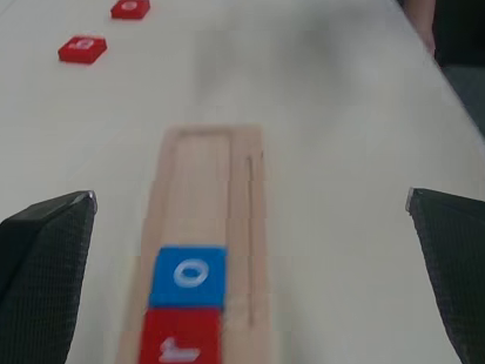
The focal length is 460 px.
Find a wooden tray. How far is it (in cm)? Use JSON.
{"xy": [207, 190], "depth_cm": 23.9}
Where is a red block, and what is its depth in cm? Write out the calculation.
Pixel: (181, 338)
Edge pixels: (140, 350), (220, 350)
Span in pixels = 220 - 140 = 80 px
Real span: about 3.0 cm
Distance = focal length * real span / span in pixels = 460 * 3.0 / 80 = 17.2 cm
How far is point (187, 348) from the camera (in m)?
0.170
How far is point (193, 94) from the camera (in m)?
0.317
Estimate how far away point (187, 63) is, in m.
0.349
